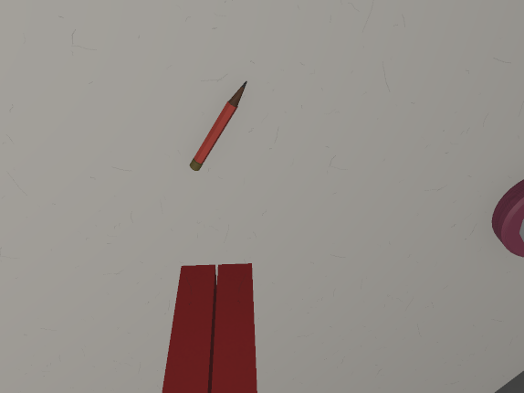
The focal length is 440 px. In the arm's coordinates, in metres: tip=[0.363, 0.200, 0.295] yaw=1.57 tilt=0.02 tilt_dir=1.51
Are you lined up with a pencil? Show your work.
Pencil: at (216, 130)
Where the gripper would land: (221, 64)
Error right in the image ≈ -0.007 m
Error up in the image ≈ -0.050 m
Image right, in the arm's axes = (cos(yaw), sin(yaw)) = (cos(1.57), sin(1.57)) = (0.001, 1.000)
Image up, in the arm's axes = (-sin(yaw), cos(yaw)) = (-1.000, 0.001)
Move = error right × image right + error up × image up = -0.007 × (0.001, 1.000) + (-0.050) × (-1.000, 0.001) = (0.050, -0.007) m
Target = tip + move = (0.363, 0.200) + (0.050, -0.007) = (0.413, 0.193) m
Distance to move = √(0.050² + (-0.007)²) = 0.050 m
Lined up (within 0.02 m)? 0.050 ≥ 0.02, so no
